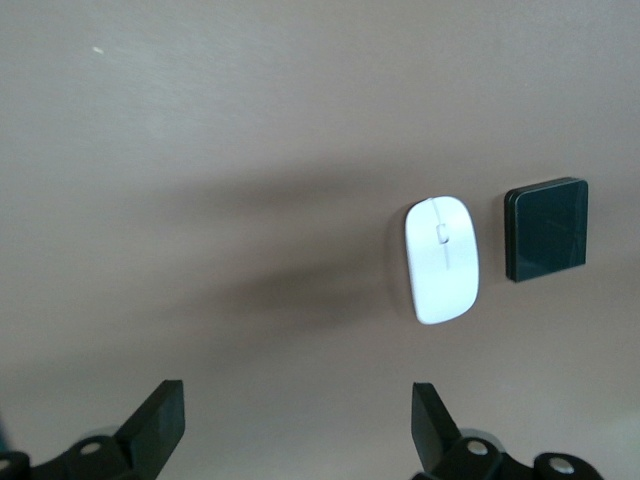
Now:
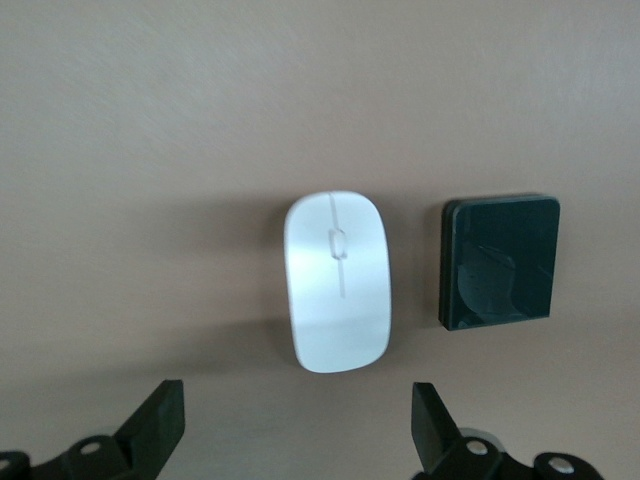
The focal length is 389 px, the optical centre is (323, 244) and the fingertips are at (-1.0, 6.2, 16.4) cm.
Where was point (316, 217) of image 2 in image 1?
[426, 217]
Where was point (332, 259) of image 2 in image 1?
[440, 244]
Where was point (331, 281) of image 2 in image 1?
[440, 259]
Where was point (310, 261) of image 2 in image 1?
[425, 247]
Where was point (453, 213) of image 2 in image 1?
[515, 201]
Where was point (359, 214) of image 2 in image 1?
[453, 211]
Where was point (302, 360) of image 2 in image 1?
[420, 315]
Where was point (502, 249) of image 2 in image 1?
[549, 221]
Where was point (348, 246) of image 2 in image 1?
[449, 234]
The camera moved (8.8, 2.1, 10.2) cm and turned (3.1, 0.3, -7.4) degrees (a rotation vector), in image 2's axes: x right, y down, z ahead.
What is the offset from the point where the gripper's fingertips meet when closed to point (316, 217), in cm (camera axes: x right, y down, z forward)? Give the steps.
Same point in image 1: (426, 217)
Lens distortion: small
With the camera's turn undone = (426, 217) rotated by (-3.1, -0.3, 7.4) degrees = (425, 251)
Disparity in x = 425 - 316 = 109 px
Pixels from centre = 425 - 323 = 102 px
Depth = (focal length · move right - pixels from centre · move ahead) / disparity = (389 · 8.8 - 102 · 10.2) / 109 = (3423.2 - 1040.4) / 109 = 2382.8 / 109 = 21.9 cm
Right of the camera = (x - centre x) · depth / focal length = (316 - 323) · 21.9 / 389 = -0.4 cm
Down from the camera = (y - centre y) · depth / focal length = (217 - 244) · 21.9 / 389 = -1.5 cm
From the fingertips = (right, down, depth) - fingertips = (-0.4, -1.5, 21.9) - (-1.0, 6.2, 16.4) = (0.6, -7.7, 5.5) cm
Between the fingers? no
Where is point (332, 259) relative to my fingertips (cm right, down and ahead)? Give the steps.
Same point in image 1: (440, 244)
Lens distortion: small
With the camera's turn undone = (440, 244) rotated by (-3.1, -0.3, 7.4) degrees = (436, 280)
Disparity in x = 436 - 332 = 104 px
Pixels from centre = 436 - 323 = 113 px
Depth = (focal length · move right - pixels from centre · move ahead) / disparity = (389 · 8.8 - 113 · 10.2) / 104 = (3423.2 - 1152.6) / 104 = 2270.6 / 104 = 21.8 cm
Right of the camera = (x - centre x) · depth / focal length = (332 - 323) · 21.8 / 389 = 0.5 cm
Down from the camera = (y - centre y) · depth / focal length = (259 - 244) · 21.8 / 389 = 0.8 cm
From the fingertips = (right, down, depth) - fingertips = (0.5, 0.8, 21.8) - (-1.0, 6.2, 16.4) = (1.5, -5.4, 5.4) cm
Between the fingers? no
